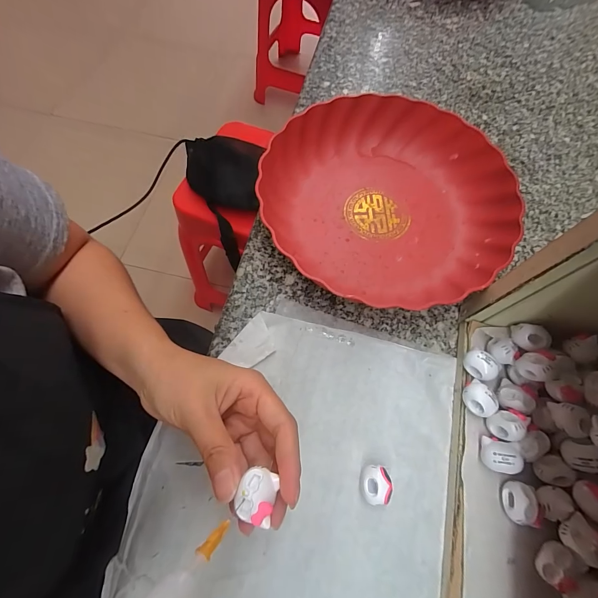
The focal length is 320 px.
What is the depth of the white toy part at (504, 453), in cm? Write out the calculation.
Edge pixels: (479, 451), (524, 462)
Actual size: about 3.3 cm
Size in the image = sqrt((524 - 479)^2 + (462 - 451)^2) = 46 px
Distance from the camera = focal length * actual size / size in the image = 320 * 3.3 / 46 = 23.0 cm
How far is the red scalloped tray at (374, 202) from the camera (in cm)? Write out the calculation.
Edge pixels: (259, 200), (522, 200)
Actual size: about 26.8 cm
Size in the image = 522 - 259 = 263 px
Distance from the camera = focal length * actual size / size in the image = 320 * 26.8 / 263 = 32.6 cm
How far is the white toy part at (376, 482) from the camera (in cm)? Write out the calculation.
Edge pixels: (376, 465), (376, 506)
Actual size: about 3.0 cm
Size in the image = 506 - 465 = 41 px
Distance from the camera = focal length * actual size / size in the image = 320 * 3.0 / 41 = 23.4 cm
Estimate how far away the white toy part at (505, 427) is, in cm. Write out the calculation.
Edge pixels: (485, 424), (530, 424)
Actual size: about 3.3 cm
Size in the image = 530 - 485 = 45 px
Distance from the camera = focal length * actual size / size in the image = 320 * 3.3 / 45 = 23.5 cm
